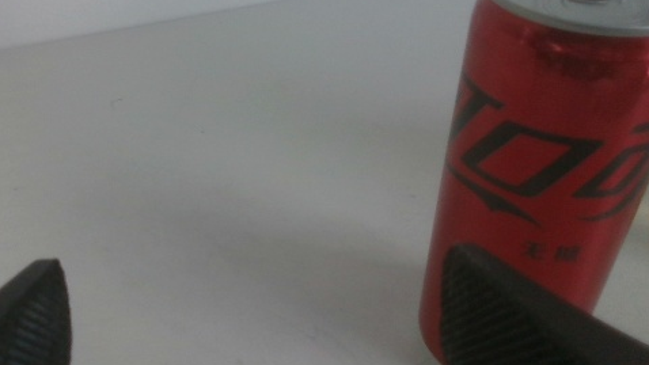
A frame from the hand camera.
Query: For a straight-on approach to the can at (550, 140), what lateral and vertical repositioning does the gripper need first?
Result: Right 3.0 in and up 0.5 in
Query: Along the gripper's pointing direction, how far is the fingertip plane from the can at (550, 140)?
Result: 1.9 in
